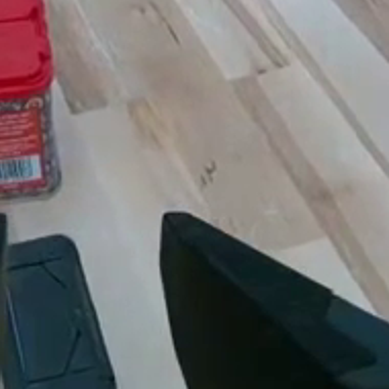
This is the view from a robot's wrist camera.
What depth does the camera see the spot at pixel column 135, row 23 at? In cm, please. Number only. 39.5
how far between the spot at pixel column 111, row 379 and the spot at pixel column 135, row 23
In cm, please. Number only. 25.5
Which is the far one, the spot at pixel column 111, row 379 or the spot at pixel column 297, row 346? spot at pixel column 111, row 379
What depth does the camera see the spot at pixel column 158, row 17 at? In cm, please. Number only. 40.1
